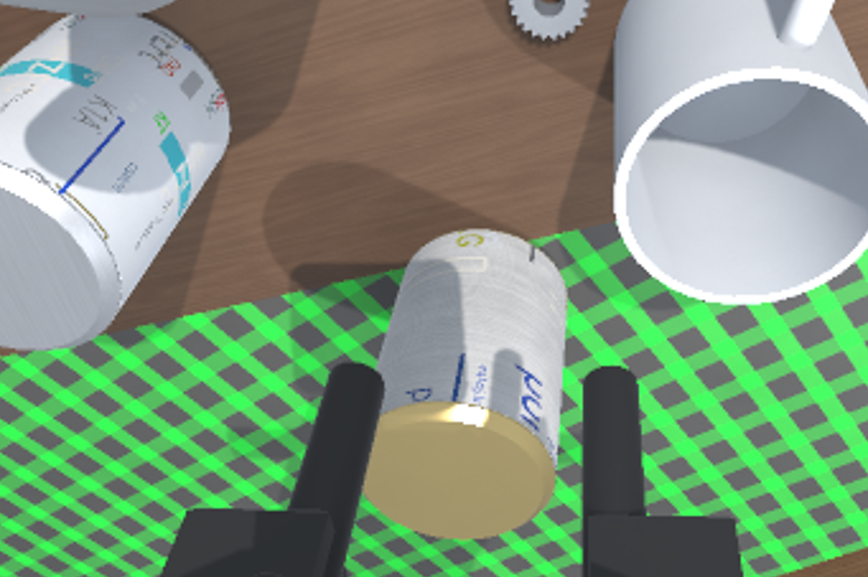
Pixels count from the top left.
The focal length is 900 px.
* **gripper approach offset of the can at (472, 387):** 0.108 metres
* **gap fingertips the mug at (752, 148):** 0.218 metres
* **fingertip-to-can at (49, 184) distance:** 0.173 metres
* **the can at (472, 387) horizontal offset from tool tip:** 0.020 metres to the left
